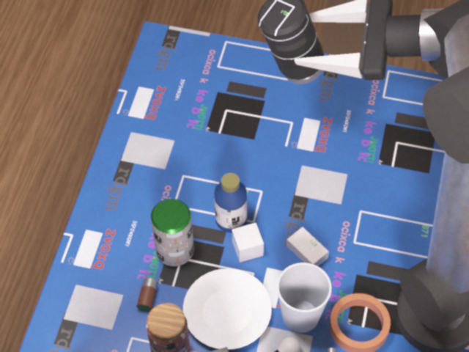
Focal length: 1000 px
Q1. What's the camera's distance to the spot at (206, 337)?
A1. About 1.62 metres.

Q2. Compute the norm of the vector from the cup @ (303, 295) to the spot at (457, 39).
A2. About 0.51 metres.

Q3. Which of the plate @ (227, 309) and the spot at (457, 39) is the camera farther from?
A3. The plate @ (227, 309).

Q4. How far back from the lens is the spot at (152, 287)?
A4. About 1.66 metres.

